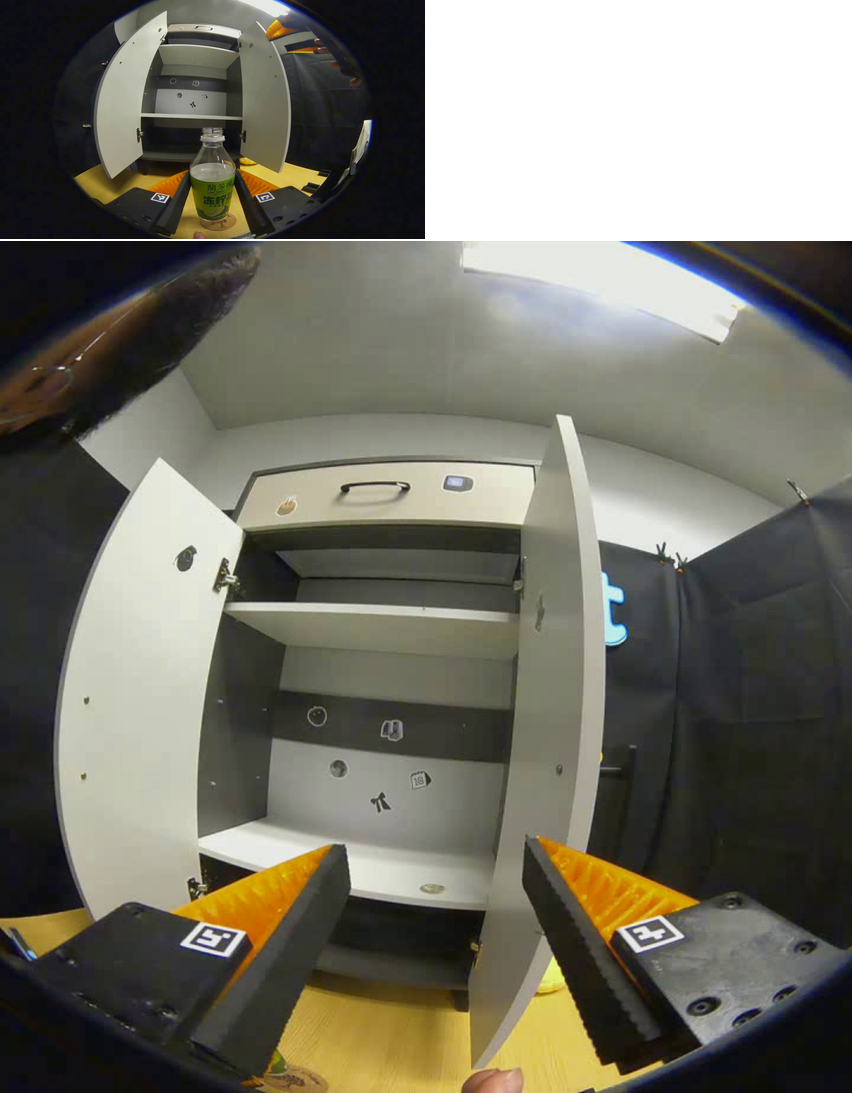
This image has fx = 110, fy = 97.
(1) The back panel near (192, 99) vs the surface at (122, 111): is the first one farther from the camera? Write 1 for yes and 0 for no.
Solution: 1
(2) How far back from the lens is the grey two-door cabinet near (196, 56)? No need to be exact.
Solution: 0.58 m
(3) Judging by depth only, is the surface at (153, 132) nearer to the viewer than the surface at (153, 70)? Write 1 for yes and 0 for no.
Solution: 0
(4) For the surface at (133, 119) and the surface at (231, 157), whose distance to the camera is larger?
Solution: the surface at (231, 157)
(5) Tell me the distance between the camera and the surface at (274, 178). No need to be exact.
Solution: 0.40 m
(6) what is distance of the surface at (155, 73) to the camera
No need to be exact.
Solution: 0.53 m
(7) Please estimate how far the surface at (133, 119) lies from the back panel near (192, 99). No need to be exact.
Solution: 0.46 m
